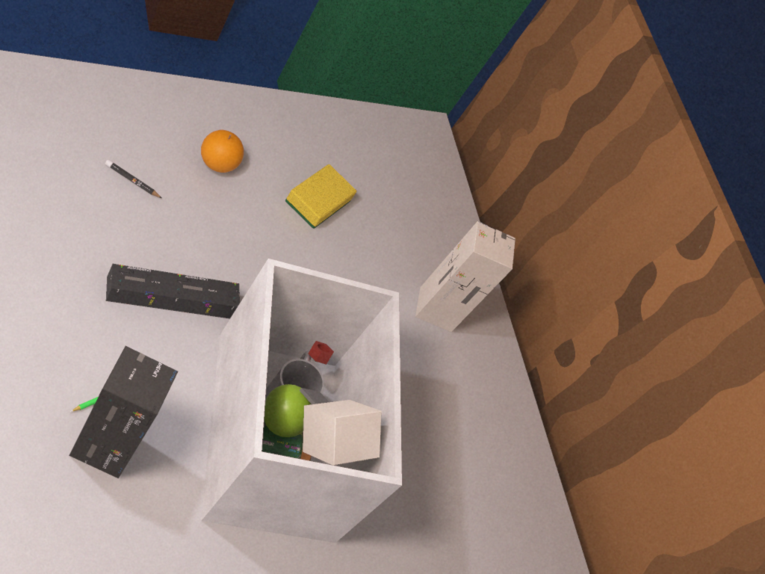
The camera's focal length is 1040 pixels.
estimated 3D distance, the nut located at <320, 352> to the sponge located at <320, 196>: 0.36 m
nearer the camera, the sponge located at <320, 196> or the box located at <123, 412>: The box
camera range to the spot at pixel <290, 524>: 1.44 m
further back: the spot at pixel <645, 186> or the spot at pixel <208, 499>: The spot at pixel <645, 186>
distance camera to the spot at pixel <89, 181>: 1.65 m
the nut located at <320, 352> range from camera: 1.55 m
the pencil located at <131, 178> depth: 1.68 m
